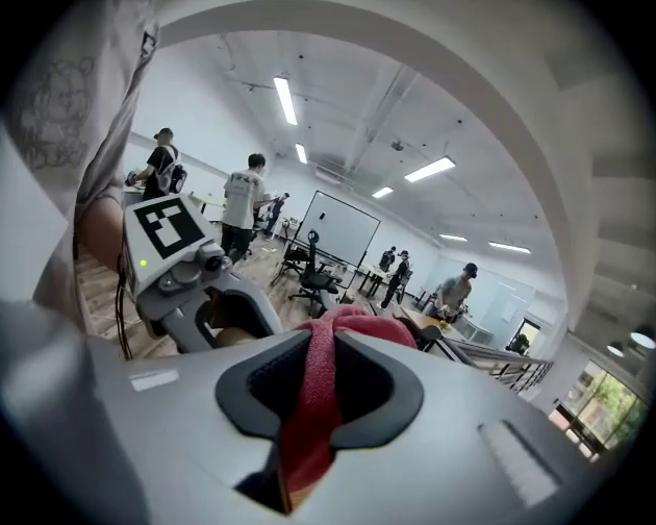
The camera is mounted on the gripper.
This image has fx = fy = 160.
- Say how far the spot at pixel (192,333) is from the spot at pixel (270,179). Give it in m.
- about 6.54 m
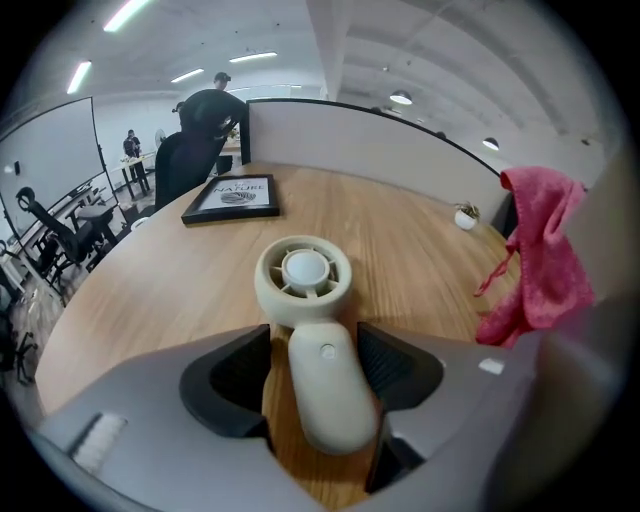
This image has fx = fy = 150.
- Say how far the spot at pixel (317,216) is from the spot at pixel (341,188). Give it in m.
- about 0.19 m
